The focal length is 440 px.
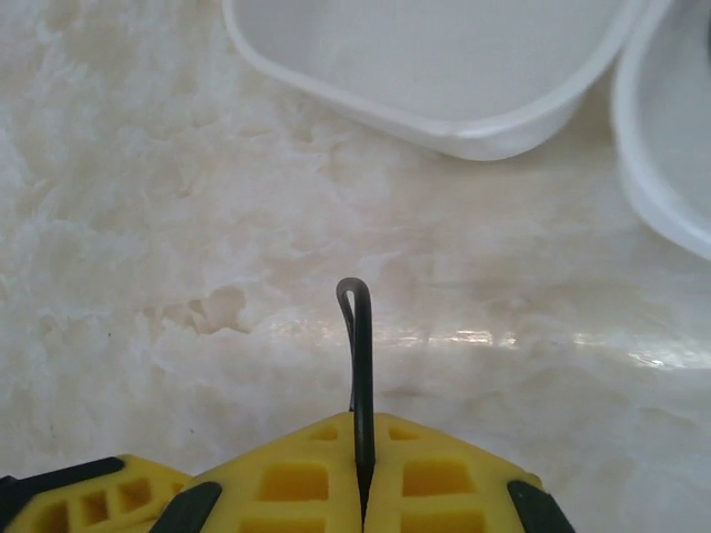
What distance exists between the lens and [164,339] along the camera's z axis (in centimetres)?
26.2

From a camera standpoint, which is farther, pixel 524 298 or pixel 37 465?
pixel 37 465

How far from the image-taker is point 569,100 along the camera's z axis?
13.1 centimetres

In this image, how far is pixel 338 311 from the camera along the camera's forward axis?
22.2 cm

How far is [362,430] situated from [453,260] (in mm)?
140

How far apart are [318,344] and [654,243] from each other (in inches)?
6.16

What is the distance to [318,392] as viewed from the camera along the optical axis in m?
0.222

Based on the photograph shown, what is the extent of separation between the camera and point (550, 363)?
0.604 ft

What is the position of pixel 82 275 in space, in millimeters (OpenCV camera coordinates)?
(-185, 3, 293)

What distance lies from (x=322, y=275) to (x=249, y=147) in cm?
9.0

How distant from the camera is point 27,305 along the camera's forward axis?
0.312m

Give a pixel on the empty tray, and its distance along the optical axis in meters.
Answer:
(467, 139), 0.143 meters

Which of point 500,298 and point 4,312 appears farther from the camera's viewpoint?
point 4,312

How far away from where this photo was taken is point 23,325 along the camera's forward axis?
0.311 meters

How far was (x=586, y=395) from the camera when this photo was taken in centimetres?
17.8

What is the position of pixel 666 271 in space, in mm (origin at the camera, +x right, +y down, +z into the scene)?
(123, 0, 172)

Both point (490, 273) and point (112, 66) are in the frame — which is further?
point (112, 66)
